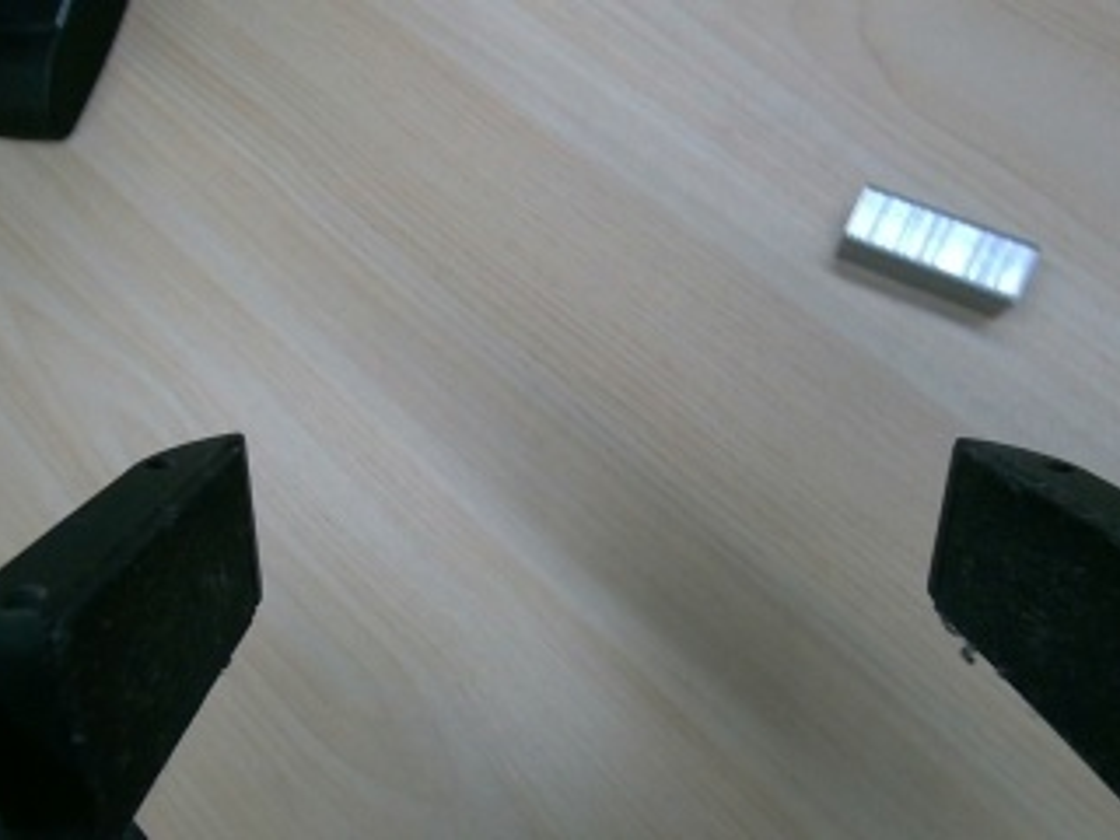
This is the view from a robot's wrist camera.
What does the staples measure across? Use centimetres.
1.4

